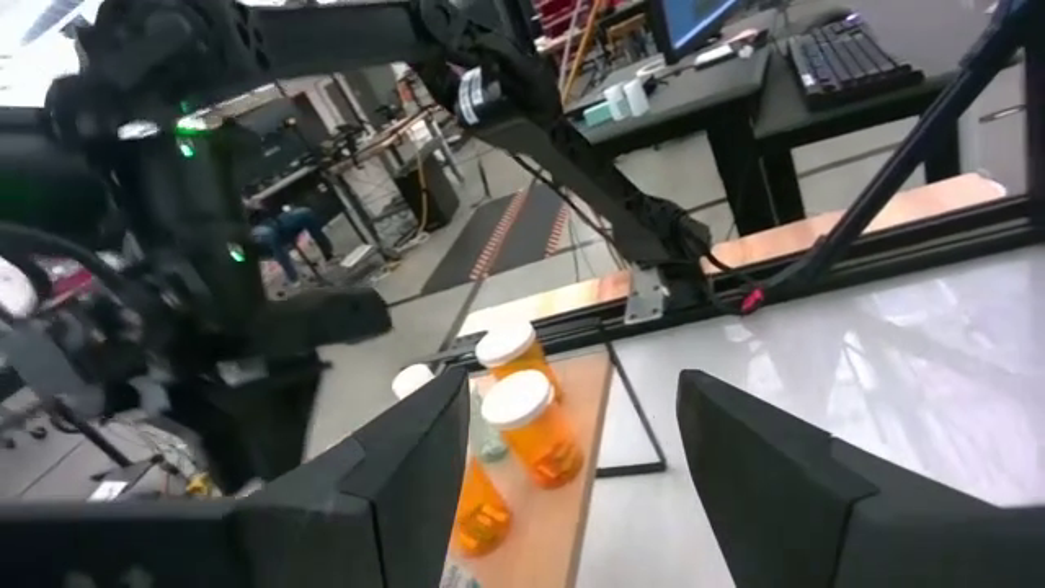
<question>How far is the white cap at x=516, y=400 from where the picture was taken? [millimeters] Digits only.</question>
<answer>323</answer>
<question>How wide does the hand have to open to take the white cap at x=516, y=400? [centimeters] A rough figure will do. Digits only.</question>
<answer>4</answer>
